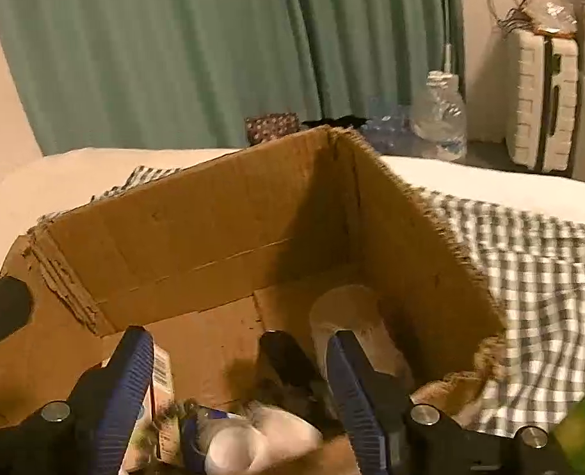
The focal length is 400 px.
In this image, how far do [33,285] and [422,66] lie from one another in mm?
1994

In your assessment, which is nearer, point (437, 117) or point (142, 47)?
point (142, 47)

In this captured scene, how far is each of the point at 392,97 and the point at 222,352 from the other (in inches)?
76.77

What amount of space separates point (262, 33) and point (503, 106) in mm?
1243

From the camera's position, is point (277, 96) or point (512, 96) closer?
point (512, 96)

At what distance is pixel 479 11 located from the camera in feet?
4.955

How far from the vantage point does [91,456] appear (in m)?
0.066

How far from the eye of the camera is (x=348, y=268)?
1.184 ft

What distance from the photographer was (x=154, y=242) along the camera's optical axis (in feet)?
1.001

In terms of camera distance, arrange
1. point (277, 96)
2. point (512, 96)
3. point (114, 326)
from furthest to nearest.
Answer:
point (277, 96)
point (512, 96)
point (114, 326)

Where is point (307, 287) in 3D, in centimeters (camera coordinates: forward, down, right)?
(35.4, 4.5, 1.4)

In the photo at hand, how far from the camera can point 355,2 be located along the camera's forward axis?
1.716 metres

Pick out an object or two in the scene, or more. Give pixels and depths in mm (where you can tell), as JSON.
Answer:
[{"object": "white tube", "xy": [274, 436]}, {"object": "open cardboard box", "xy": [191, 228], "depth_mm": 309}]

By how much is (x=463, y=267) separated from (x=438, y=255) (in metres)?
0.024

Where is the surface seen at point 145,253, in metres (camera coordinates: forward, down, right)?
(0.307, 0.013, -0.120)

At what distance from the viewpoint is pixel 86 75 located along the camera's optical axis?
2.555 feet

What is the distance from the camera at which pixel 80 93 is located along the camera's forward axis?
77.6cm

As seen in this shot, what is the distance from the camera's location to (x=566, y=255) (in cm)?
32.7
